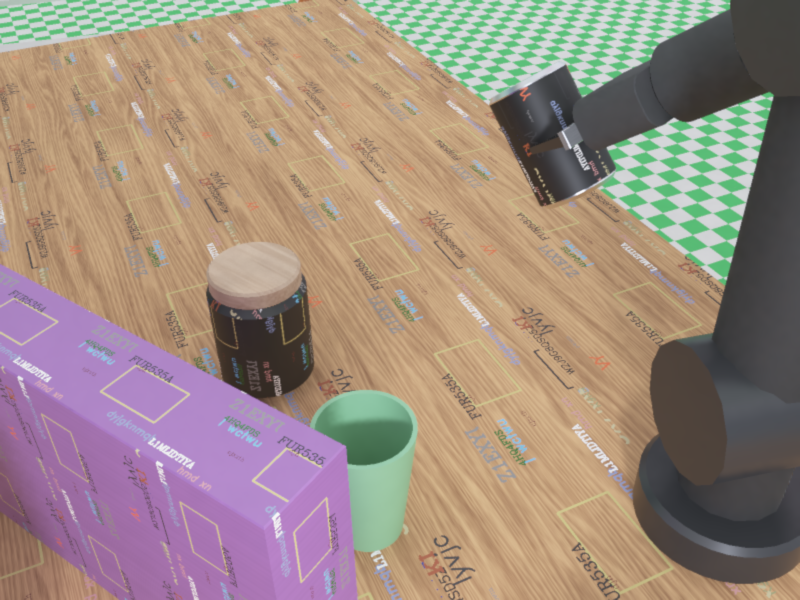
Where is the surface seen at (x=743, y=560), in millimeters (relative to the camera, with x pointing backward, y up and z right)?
(-514, -157, 207)

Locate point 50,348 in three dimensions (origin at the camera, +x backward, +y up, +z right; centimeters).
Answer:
(-44.4, -2.5, -18.2)

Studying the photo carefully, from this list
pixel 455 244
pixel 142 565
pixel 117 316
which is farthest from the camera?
pixel 455 244

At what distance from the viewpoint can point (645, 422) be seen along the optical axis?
25.29 inches

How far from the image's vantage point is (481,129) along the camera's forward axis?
1.026m

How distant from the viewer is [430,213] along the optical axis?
879 mm

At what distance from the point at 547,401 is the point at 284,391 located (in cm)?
20.4

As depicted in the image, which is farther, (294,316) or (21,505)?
(294,316)

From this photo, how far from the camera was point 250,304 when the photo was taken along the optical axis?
607mm

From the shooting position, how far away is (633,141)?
7.972ft

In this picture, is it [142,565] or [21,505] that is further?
[21,505]

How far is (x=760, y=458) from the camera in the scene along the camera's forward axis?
0.470m

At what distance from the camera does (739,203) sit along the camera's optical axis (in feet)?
7.085

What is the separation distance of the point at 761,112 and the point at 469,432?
7.507ft

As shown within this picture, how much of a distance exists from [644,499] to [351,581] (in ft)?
0.696

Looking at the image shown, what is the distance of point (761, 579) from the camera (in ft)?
1.727

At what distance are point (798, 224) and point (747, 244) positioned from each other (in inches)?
1.31
